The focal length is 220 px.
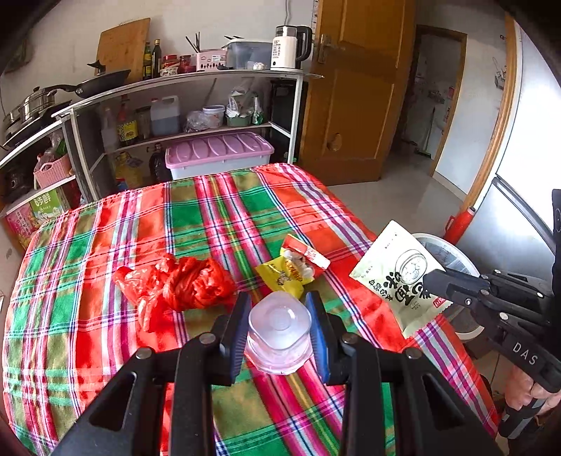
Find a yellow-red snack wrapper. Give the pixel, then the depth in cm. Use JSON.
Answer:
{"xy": [292, 266], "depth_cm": 20.8}

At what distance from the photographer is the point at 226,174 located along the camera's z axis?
1.176ft

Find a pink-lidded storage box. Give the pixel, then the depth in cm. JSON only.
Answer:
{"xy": [217, 154], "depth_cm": 91.6}

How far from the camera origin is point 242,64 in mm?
777

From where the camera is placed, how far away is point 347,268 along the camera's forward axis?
234 millimetres

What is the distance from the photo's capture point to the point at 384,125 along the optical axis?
1.213m

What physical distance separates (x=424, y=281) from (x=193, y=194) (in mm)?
321

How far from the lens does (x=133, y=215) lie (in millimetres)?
267

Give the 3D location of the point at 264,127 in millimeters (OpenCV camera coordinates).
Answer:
(-78, -685, 1170)

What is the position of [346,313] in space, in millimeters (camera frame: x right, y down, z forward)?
(67, 69, 193)

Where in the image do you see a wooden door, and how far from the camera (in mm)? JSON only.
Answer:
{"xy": [357, 87], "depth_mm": 955}

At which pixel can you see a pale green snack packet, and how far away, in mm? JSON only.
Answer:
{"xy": [398, 276], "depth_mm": 141}

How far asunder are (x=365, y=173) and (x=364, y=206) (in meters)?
0.350

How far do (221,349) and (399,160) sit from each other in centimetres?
273.7

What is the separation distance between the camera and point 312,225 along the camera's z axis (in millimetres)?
286

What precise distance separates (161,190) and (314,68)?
3.318 feet

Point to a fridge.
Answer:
(518, 196)

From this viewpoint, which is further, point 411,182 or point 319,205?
point 411,182

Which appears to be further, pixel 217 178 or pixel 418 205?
pixel 418 205

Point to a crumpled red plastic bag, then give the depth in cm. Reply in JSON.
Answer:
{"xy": [175, 286], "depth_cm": 15.5}

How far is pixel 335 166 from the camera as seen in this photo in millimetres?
1312

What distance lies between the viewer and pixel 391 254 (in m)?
0.144

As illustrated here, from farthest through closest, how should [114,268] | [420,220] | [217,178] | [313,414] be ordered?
[420,220] → [217,178] → [114,268] → [313,414]
